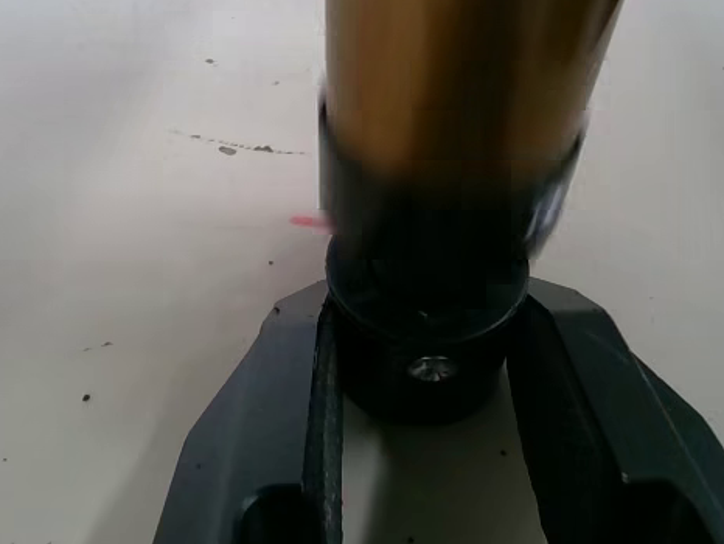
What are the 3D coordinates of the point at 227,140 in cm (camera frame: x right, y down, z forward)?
(-3.0, -2.9, 13.5)

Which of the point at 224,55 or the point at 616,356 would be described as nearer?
the point at 616,356

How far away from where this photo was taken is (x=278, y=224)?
0.12 metres

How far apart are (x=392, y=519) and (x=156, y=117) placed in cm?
10.2

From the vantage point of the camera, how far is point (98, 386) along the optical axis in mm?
97

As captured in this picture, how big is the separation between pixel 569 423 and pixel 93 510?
2.55 inches

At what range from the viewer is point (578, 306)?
78mm

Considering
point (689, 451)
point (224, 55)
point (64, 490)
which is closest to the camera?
point (689, 451)

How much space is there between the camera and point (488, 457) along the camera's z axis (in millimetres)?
93

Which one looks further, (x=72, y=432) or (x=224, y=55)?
(x=224, y=55)

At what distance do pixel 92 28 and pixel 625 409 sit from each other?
6.48 inches

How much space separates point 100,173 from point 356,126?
8.7cm

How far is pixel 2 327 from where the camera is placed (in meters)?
0.10

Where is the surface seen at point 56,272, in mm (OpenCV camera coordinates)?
(-56, 0, 111)

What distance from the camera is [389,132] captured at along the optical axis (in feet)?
0.20

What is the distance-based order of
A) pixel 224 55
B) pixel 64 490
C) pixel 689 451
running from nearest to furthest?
pixel 689 451
pixel 64 490
pixel 224 55

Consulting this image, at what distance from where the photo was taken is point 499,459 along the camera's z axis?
0.306ft

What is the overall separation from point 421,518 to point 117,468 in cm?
4.4

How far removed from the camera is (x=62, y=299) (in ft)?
0.35

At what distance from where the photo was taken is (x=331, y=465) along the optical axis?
7.2cm

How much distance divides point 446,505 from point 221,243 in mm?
61

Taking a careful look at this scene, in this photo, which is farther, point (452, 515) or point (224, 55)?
point (224, 55)

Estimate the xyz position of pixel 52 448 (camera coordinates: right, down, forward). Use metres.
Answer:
(-0.046, 0.026, 0.091)
